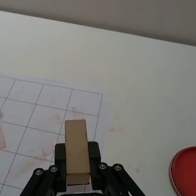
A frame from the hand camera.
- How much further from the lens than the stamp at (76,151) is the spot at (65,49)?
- About 0.171 metres
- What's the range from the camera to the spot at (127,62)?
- About 0.330 metres
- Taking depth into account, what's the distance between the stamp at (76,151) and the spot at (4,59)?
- About 0.213 metres
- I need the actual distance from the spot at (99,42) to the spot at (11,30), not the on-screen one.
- About 0.148 metres
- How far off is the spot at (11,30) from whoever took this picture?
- About 0.343 metres
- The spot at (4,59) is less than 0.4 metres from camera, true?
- Yes
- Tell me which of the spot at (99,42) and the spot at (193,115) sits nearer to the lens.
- The spot at (193,115)
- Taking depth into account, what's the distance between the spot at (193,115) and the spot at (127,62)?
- About 0.115 metres
